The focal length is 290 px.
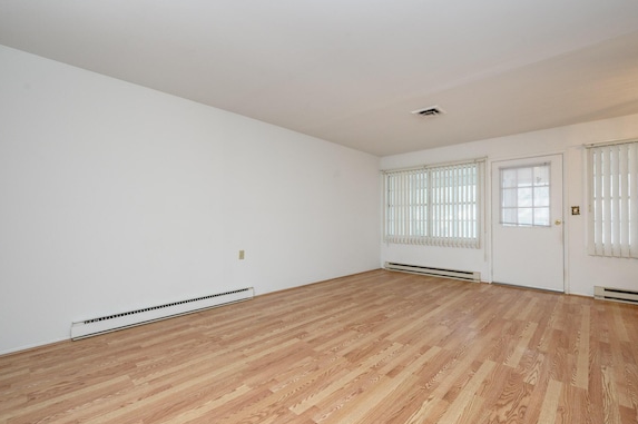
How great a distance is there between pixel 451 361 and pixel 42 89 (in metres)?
4.26

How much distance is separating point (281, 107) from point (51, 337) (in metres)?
3.37

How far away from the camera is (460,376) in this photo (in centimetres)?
208

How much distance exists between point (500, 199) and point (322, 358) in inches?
171

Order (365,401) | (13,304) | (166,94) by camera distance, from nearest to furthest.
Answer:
(365,401), (13,304), (166,94)

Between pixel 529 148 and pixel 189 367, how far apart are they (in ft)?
18.1

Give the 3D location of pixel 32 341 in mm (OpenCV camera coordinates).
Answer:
(-2517, 1141, 2571)

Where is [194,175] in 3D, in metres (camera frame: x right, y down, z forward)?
(-1.54, -0.45, 3.63)

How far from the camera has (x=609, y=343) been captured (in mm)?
2628

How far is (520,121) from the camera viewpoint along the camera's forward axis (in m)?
4.23

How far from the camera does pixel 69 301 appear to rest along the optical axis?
2.75 m

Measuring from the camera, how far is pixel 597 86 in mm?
3073

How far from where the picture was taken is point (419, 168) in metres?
5.93

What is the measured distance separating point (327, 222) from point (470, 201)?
2.62 meters

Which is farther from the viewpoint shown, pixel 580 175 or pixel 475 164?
pixel 475 164

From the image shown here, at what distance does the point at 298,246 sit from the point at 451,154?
3380mm

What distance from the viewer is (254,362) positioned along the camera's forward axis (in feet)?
7.59

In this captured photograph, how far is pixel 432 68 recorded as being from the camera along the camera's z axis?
9.12ft

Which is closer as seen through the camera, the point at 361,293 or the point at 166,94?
the point at 166,94

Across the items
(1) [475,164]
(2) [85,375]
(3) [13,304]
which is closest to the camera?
(2) [85,375]

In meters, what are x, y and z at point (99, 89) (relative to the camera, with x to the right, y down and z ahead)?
(-2.19, -1.22, 2.98)

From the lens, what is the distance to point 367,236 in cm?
624

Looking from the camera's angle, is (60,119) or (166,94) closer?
(60,119)
